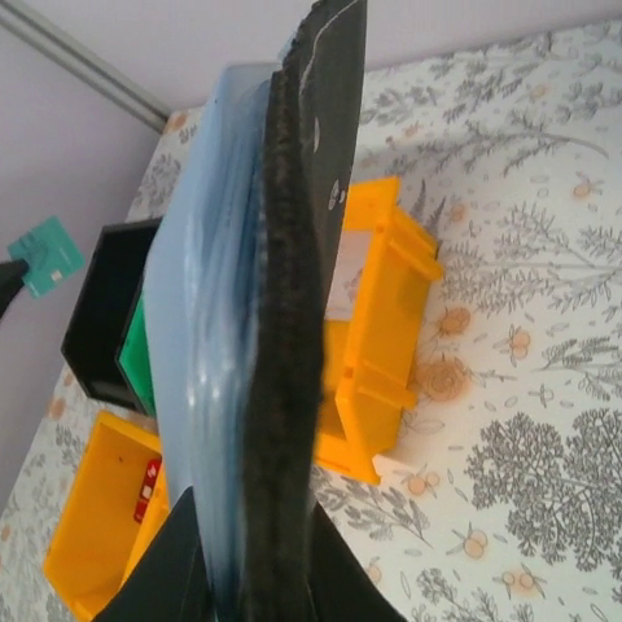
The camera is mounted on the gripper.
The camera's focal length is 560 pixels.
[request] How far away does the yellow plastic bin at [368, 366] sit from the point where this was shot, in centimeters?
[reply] 31.6cm
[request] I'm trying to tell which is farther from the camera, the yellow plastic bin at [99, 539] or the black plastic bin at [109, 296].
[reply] the black plastic bin
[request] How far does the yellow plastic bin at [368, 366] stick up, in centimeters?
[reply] 7.8cm
